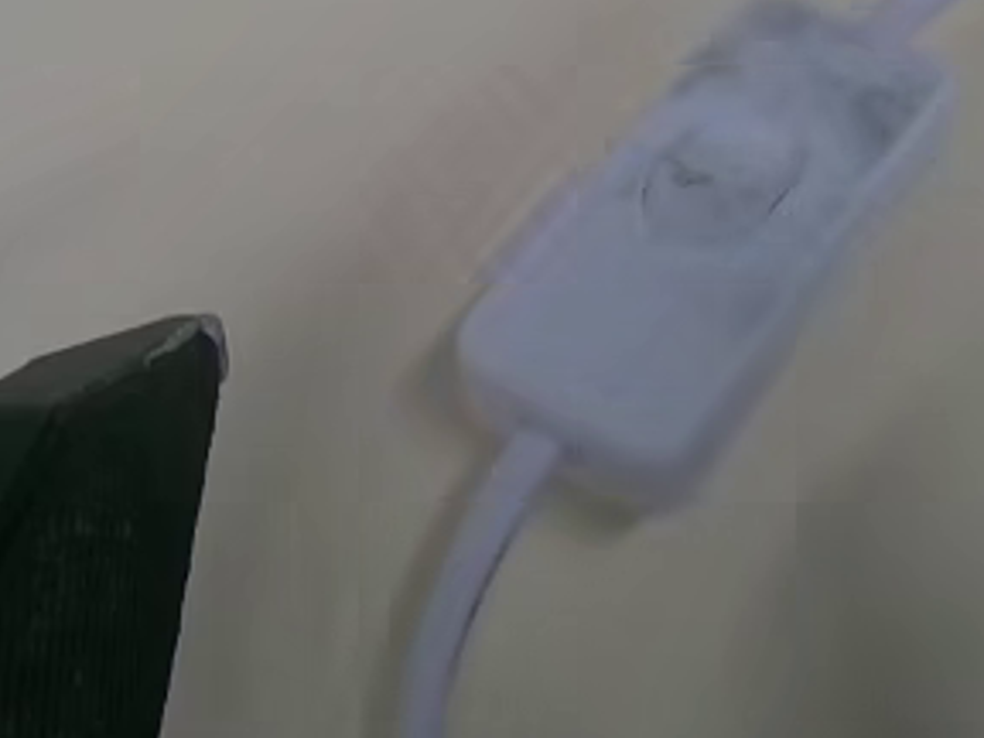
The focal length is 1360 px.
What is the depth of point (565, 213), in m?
0.14
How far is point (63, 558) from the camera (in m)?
0.07
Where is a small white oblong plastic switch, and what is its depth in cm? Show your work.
Pixel: (633, 329)
Edge pixels: (604, 162), (806, 308)
Apparent size = √((806 − 604)² + (308 − 162)²) = 249 px
Actual size ≈ 2.5 cm
Distance from the camera = focal length × actual size / apparent size = 1360 × 2.5 / 249 = 13.7 cm
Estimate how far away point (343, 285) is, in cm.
13.9
